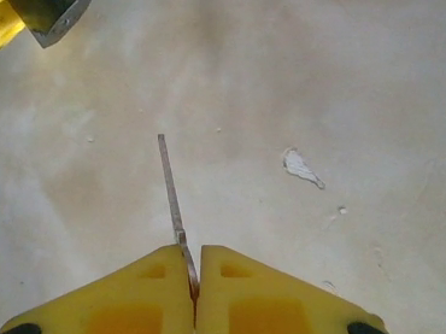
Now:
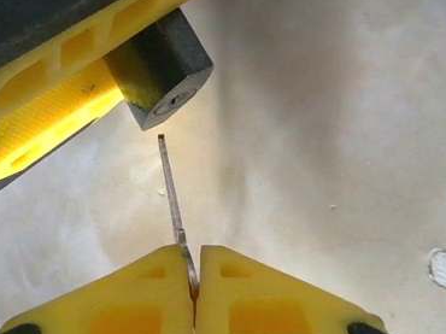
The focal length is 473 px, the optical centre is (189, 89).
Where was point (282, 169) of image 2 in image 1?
[182, 107]
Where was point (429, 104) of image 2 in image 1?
[282, 44]
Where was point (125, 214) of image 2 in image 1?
[61, 161]
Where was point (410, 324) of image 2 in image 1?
[273, 205]
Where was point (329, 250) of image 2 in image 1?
[217, 162]
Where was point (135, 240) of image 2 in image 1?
[71, 181]
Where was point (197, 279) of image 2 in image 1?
on the gripper
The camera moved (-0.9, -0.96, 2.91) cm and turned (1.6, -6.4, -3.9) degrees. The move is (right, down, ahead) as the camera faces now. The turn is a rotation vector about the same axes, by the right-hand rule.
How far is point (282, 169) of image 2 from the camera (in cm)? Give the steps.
Match in image 1: (182, 107)
Lens distortion: small
Without the rotation = (182, 107) rotated by (-1.6, 6.4, 3.9) degrees = (233, 122)
Shift in x = 233 - 282 = -49 px
Pixels from centre = 233 - 189 = 44 px
Depth = (focal length * move right - pixels from centre * move ahead) / shift = (473 * (-0.9) - 44 * 2.91) / (-49) = (-425.7 - 128.04) / (-49) = -553.74 / (-49) = 11.3 cm
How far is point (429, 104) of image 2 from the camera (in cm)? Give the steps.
Match in image 1: (282, 44)
Lens distortion: small
Without the rotation = (282, 44) rotated by (-1.6, 6.4, 3.9) degrees = (341, 65)
Shift in x = 341 - 429 = -88 px
Pixels from centre = 341 - 189 = 152 px
Depth = (focal length * move right - pixels from centre * move ahead) / shift = (473 * (-0.9) - 152 * 2.91) / (-88) = (-425.7 - 442.32) / (-88) = -868.02 / (-88) = 9.9 cm
